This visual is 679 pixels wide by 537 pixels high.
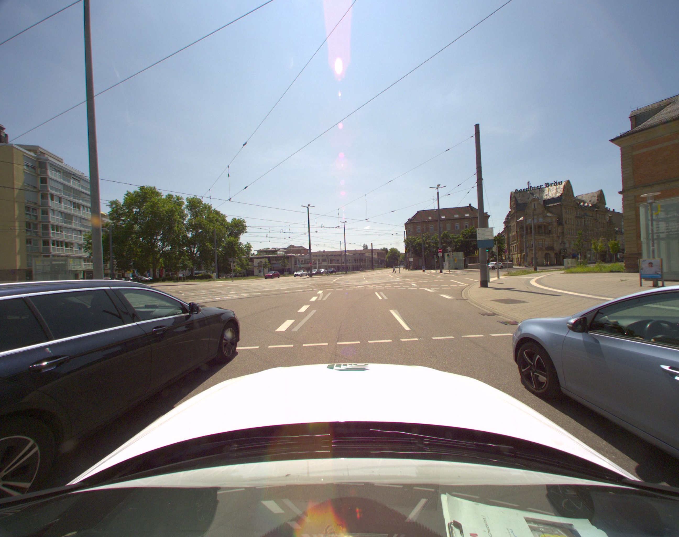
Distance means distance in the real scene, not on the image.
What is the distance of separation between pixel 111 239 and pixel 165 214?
1232cm

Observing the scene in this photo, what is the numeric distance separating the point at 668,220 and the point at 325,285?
20583mm

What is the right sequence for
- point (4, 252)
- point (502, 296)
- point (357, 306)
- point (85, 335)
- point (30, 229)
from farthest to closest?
point (30, 229), point (4, 252), point (502, 296), point (357, 306), point (85, 335)

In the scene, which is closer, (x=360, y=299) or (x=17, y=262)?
(x=360, y=299)

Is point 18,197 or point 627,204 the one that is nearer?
point 627,204

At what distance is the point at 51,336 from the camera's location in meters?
2.13

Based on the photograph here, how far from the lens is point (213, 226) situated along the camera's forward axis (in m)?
63.9

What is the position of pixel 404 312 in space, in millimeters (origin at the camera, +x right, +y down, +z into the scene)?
(2028, 1530, 8571)

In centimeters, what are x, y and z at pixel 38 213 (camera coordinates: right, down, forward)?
(-5331, -925, 4429)

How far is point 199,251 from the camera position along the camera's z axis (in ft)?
193

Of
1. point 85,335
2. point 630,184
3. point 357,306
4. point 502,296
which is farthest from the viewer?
point 630,184

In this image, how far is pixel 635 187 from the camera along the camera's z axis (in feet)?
65.9

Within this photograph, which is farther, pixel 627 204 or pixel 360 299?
pixel 627 204

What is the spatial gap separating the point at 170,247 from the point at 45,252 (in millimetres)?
18387

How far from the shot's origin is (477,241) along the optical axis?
16170 mm

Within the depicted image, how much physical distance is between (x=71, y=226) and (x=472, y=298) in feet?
233

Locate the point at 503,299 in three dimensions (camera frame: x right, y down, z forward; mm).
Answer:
(6696, 1349, 10665)

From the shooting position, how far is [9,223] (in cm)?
3985

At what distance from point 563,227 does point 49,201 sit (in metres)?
126

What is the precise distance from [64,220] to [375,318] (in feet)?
224

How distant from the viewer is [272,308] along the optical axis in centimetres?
1022

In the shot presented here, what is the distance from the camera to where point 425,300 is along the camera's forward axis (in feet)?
38.3

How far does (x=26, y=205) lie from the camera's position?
138ft
